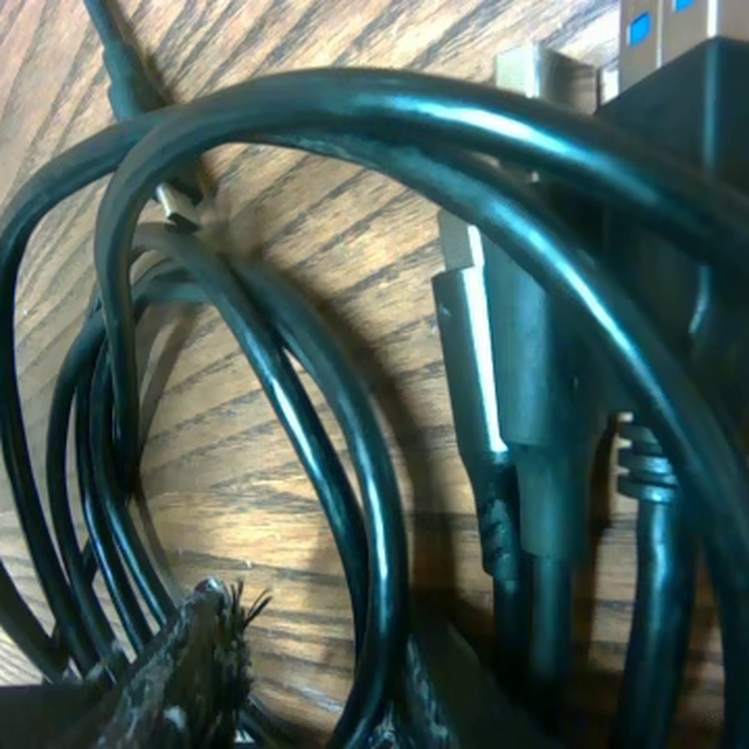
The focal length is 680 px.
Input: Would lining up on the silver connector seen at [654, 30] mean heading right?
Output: yep
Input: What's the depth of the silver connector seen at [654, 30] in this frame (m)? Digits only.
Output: 0.064
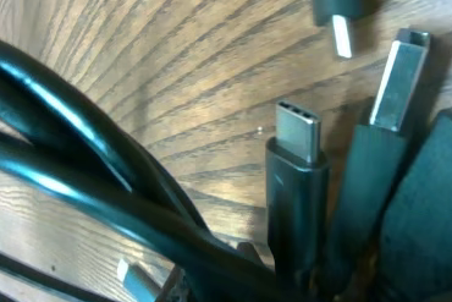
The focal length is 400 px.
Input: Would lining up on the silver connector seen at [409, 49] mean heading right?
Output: yep
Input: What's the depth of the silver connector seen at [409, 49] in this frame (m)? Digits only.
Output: 0.061
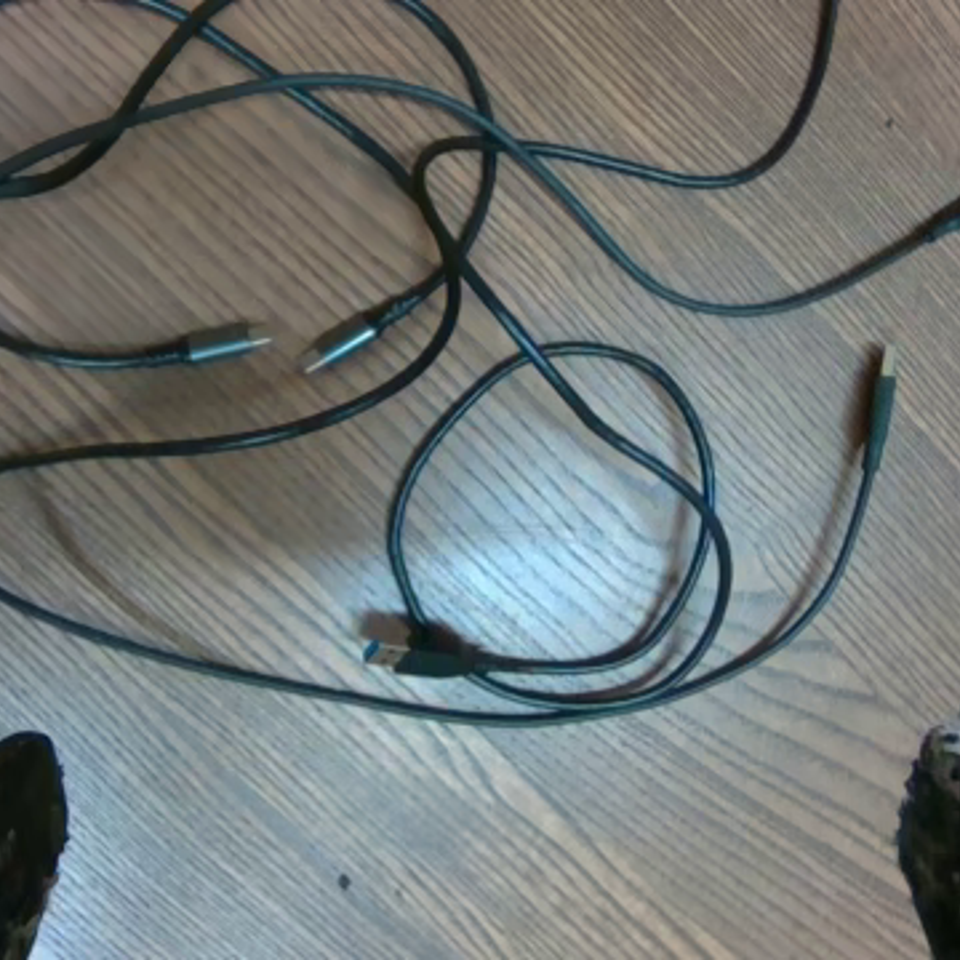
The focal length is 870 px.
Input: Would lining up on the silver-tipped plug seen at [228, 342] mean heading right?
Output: nope
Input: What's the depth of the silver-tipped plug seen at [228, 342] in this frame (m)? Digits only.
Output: 0.302
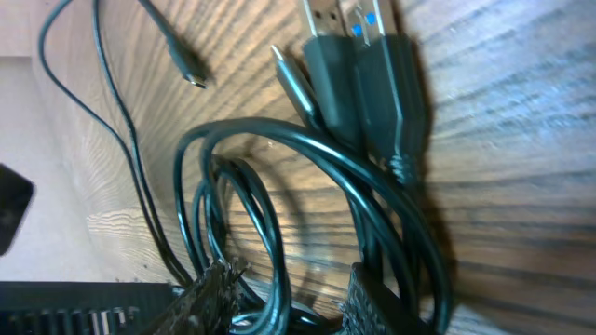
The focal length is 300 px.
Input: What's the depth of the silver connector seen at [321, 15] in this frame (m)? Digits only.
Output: 0.088
